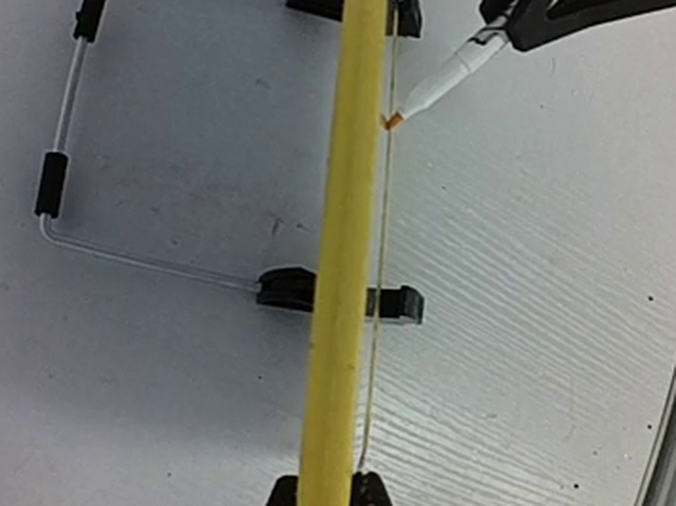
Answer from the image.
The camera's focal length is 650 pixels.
Query: I want to add a text label beside the marker at pixel 492,37 on its side away from the gripper. Should it go to the left or right of the marker at pixel 492,37?
Result: right
Query: In image coordinates where x increases rightward, what sign, negative or positive, does the horizontal displacement from the yellow strip at pixel 326,455 to the marker at pixel 492,37 have?
Result: positive
Query: If y coordinates were measured upward from the bottom edge of the photo, which of the yellow strip at pixel 326,455 or the marker at pixel 492,37 would have the smaller y?
Result: the yellow strip
